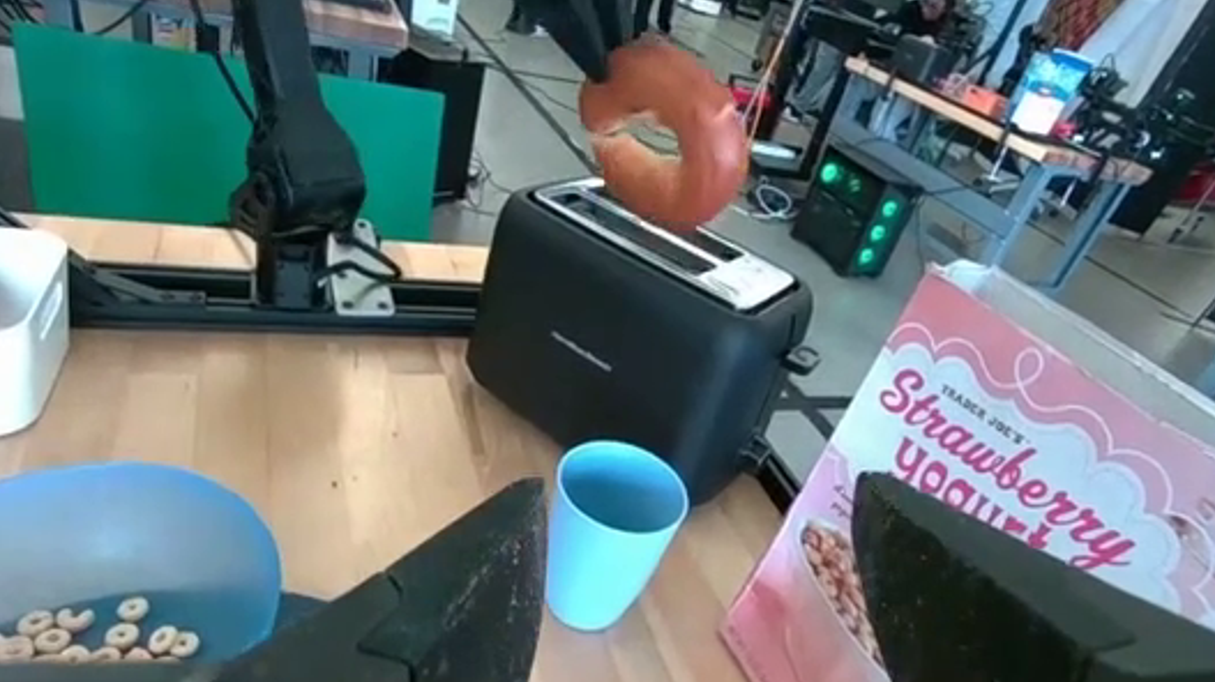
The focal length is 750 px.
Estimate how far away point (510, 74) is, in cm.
466.9
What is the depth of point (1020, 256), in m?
3.48
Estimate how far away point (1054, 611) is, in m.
0.06
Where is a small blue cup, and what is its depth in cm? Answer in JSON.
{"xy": [619, 508], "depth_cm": 47.6}
